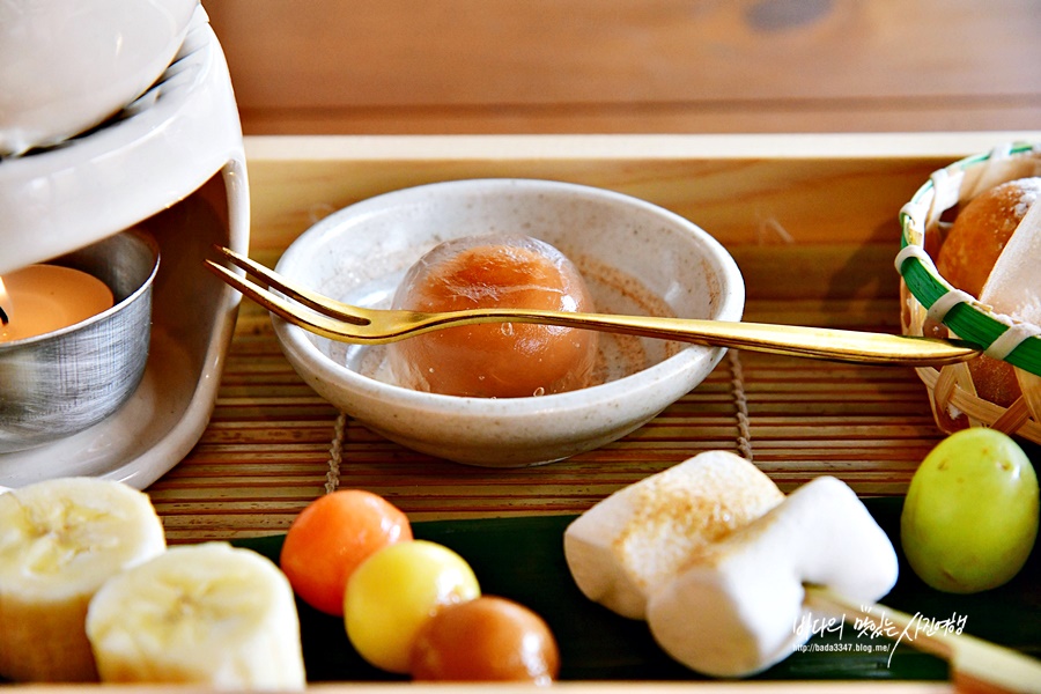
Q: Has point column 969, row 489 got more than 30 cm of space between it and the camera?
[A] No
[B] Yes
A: A
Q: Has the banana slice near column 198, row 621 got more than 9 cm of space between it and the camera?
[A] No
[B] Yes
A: B
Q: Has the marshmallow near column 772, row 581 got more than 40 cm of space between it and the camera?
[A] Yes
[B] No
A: B
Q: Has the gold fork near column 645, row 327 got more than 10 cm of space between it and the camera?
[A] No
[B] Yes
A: B
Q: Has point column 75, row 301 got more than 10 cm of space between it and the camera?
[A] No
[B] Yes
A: B
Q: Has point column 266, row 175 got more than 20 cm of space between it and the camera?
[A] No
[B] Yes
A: B
